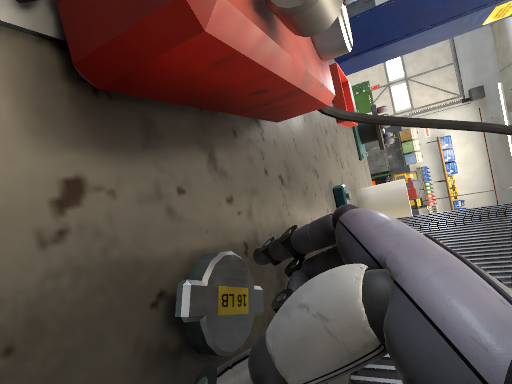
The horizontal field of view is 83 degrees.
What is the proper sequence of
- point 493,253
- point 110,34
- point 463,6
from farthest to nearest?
1. point 463,6
2. point 493,253
3. point 110,34

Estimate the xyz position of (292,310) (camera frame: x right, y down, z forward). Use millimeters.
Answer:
(10, 34, 81)

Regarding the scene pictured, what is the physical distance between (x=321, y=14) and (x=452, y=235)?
36.1 cm

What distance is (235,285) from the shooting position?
0.530ft

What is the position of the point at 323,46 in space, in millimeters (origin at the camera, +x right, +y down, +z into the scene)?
(50, -108, 214)

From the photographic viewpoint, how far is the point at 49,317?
0.093 metres

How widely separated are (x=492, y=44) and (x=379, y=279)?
1049.3 cm

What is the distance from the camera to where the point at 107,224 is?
117mm

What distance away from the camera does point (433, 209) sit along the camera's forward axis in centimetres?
854.0

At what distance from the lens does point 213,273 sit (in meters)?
0.146

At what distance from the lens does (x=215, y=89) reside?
15.0cm

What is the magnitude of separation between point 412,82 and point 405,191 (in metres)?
9.432

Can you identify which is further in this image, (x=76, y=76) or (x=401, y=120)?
(x=401, y=120)

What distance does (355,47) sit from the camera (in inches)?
62.65

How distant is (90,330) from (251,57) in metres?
0.123

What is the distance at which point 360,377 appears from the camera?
0.171m

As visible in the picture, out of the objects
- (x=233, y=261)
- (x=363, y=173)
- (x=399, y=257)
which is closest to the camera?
(x=399, y=257)

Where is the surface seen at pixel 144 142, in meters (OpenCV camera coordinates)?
(-0.056, -0.025, 0.143)

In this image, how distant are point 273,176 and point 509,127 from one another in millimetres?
315

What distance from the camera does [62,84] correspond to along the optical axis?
0.111 meters

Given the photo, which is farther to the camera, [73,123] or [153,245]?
[153,245]

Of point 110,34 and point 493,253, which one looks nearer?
point 110,34

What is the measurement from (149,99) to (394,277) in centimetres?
14.0
